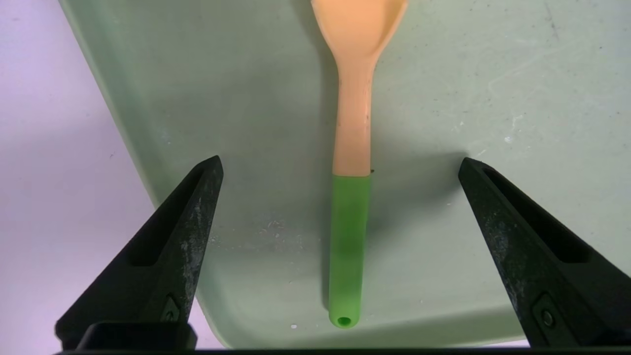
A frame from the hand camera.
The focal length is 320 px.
From the green handle seen at (348, 236) to the green tray seen at (493, 98) it is 7.5 cm.
The range from the camera to the green tray is 11.7 cm.
Seen from the camera, the green handle lies at a depth of 12.7 cm.
